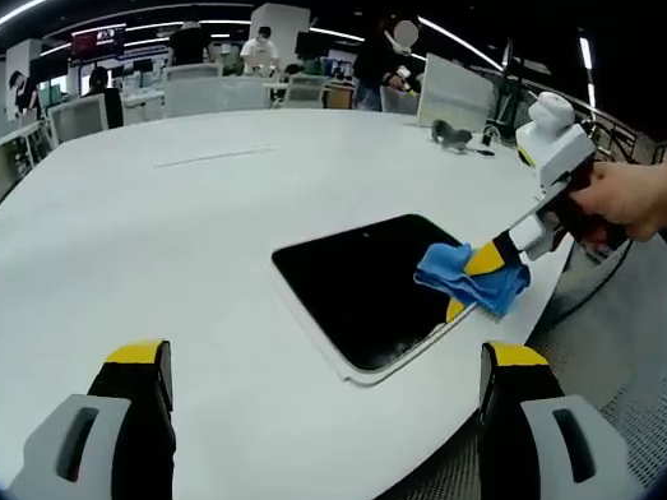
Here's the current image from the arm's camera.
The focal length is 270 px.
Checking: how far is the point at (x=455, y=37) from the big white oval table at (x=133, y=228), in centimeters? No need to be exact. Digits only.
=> 592
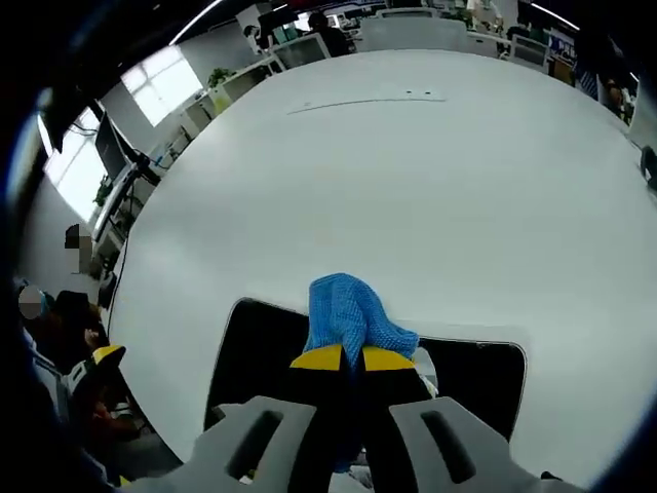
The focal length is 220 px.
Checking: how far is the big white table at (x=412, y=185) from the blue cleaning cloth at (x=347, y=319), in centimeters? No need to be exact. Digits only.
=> 15
